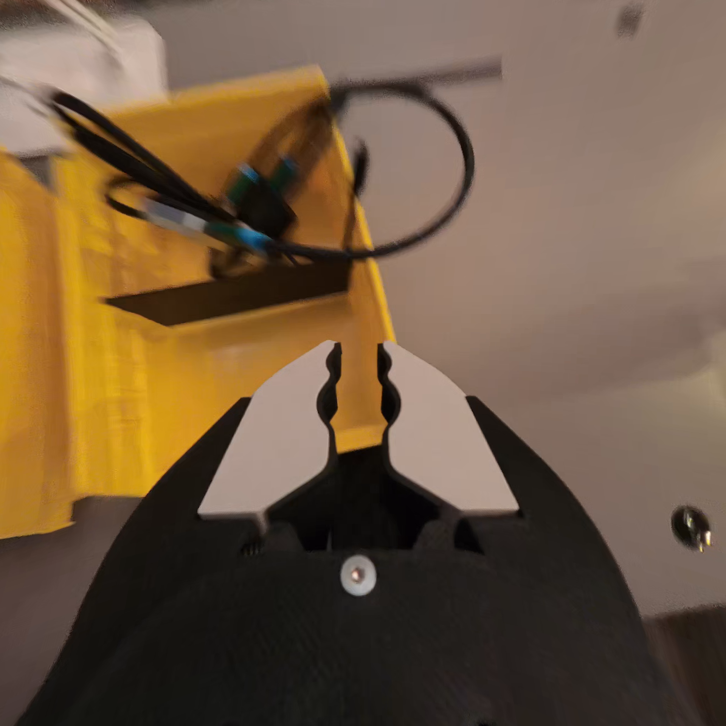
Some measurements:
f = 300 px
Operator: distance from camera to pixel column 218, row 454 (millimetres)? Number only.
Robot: 77
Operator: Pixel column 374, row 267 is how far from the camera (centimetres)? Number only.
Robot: 21.7
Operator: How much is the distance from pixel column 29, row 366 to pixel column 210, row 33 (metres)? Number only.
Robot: 0.441
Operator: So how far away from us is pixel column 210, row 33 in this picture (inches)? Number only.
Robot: 14.9
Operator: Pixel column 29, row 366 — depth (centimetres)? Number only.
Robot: 23.0
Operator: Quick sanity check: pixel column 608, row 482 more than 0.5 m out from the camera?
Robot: no
